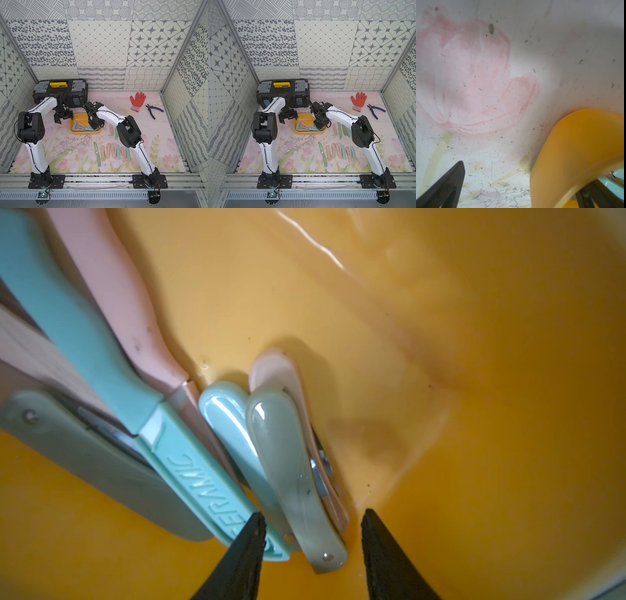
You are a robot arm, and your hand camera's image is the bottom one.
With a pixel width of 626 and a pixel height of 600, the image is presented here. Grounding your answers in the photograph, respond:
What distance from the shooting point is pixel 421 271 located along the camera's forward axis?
0.269 feet

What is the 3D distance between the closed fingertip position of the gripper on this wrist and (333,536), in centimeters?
1.9

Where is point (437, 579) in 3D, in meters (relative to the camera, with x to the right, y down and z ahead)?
(0.048, 0.063, 0.083)

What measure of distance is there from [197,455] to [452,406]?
11.8 cm

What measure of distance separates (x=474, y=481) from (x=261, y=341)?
0.102 meters

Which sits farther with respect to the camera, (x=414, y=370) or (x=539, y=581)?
(x=414, y=370)

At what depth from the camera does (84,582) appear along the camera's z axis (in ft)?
0.273

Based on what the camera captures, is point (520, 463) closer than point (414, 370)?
Yes

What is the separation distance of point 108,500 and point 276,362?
103mm

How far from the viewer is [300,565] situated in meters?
0.121

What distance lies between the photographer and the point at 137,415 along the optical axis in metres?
0.090

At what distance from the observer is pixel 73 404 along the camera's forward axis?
9.3 cm

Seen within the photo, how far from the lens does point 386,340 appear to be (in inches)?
3.87

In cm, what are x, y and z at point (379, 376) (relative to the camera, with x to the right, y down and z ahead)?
(3.3, -1.1, 10.4)

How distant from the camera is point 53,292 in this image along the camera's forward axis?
0.079 meters

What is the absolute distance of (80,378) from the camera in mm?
90

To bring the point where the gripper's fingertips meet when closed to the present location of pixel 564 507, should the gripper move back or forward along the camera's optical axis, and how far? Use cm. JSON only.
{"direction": "back", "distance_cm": 3.3}

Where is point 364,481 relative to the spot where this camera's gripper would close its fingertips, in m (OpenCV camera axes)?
(0.030, -0.010, 0.025)

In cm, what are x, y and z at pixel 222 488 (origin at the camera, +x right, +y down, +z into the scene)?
(-3.9, 3.7, 9.9)

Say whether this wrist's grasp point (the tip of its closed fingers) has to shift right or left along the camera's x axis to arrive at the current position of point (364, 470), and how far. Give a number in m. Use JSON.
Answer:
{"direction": "right", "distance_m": 0.029}

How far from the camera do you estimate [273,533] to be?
111 mm

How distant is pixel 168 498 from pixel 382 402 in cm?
11.0

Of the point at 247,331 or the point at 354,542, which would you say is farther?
the point at 354,542

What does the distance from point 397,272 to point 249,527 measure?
0.348 feet

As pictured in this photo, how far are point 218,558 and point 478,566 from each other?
0.367 feet
